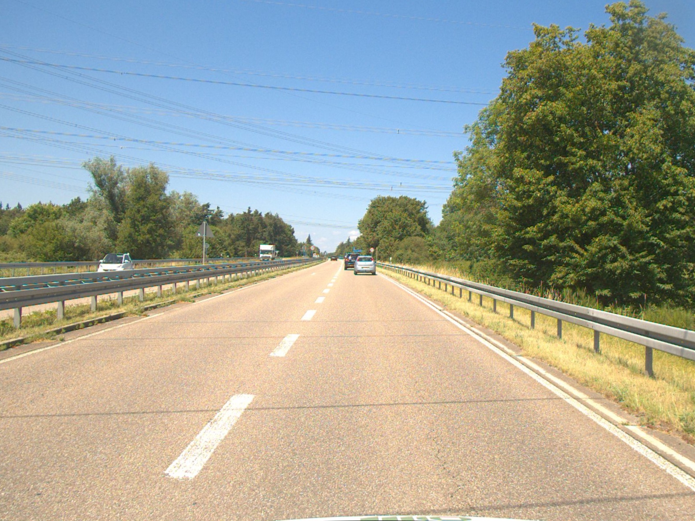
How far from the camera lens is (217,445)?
573 centimetres

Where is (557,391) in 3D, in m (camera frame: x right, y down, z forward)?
(2.40, 1.44, 7.95)

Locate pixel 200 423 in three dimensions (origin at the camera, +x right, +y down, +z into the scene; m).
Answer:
(-1.33, 1.41, 6.43)

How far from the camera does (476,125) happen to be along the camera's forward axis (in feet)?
120

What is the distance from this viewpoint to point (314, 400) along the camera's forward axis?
24.3ft

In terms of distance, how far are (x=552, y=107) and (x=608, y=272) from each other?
588cm

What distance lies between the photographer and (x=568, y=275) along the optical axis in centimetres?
2408

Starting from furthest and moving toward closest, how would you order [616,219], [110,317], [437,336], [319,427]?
1. [616,219]
2. [110,317]
3. [437,336]
4. [319,427]

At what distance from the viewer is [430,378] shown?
8.73 metres

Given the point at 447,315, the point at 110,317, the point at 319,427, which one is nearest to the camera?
the point at 319,427

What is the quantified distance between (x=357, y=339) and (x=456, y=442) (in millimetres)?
7144

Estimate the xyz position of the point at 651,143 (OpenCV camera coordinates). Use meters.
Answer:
(9.82, -3.61, 22.19)

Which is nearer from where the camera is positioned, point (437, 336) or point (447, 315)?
point (437, 336)

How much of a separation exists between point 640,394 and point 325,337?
6.94m

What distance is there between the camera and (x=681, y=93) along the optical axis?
23244 mm

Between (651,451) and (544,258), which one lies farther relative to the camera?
(544,258)

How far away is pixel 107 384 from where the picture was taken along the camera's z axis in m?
8.35

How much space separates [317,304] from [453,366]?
40.3 ft

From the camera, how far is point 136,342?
1234 cm

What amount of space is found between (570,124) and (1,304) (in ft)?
62.3

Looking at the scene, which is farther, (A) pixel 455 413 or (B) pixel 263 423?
(A) pixel 455 413

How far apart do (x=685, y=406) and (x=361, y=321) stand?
10.2m

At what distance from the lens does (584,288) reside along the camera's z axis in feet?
76.3
